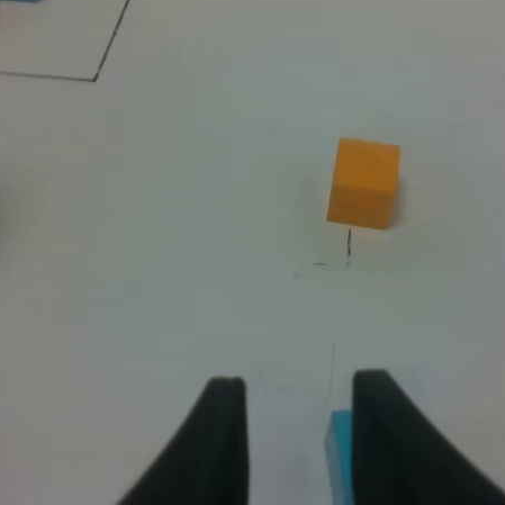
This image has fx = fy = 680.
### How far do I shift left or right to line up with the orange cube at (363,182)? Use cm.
Roughly 6 centimeters to the right.

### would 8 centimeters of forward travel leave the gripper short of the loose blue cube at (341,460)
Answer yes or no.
yes

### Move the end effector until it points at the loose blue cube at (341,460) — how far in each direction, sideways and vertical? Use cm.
Shift 3 centimeters to the right and 15 centimeters down.

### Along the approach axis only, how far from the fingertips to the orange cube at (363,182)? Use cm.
30 centimeters ahead.

